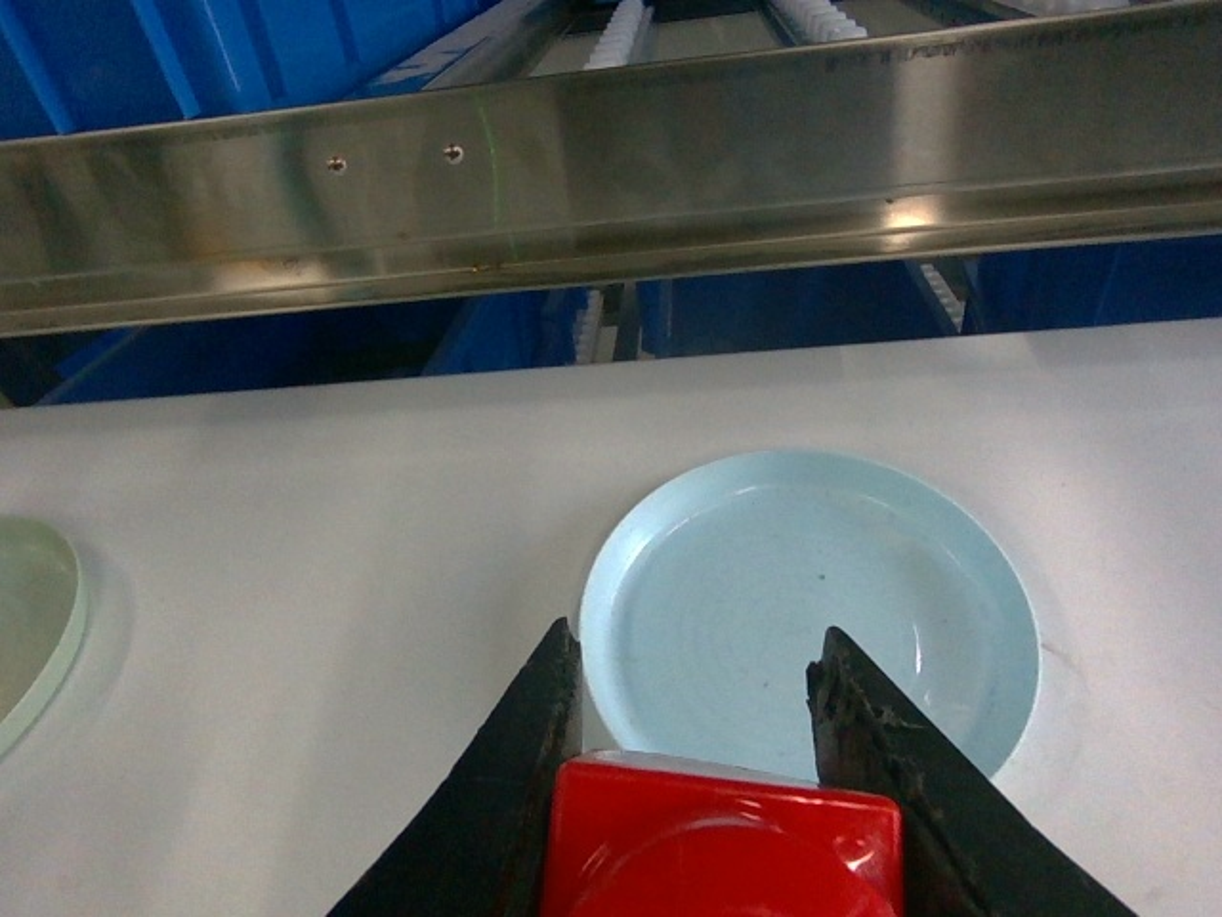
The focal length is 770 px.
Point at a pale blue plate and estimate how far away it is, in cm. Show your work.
Position in the image: (718, 583)
Opposite edges: (579, 615), (1032, 615)
Span in pixels = 1032 - 579 = 453 px
Actual span ≈ 18.6 cm
Distance from the camera = focal length · actual span / span in pixels = 770 · 18.6 / 453 = 31.6 cm
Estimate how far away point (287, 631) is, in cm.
36.7
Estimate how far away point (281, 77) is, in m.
0.359
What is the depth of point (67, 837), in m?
0.310
